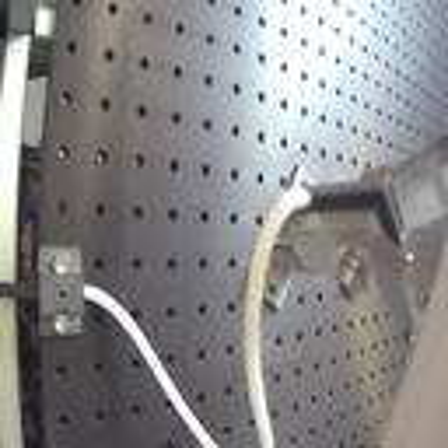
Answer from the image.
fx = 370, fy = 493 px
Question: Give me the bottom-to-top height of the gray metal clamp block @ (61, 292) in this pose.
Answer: About 0.8 inches

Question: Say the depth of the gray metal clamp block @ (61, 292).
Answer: About 7.4 inches

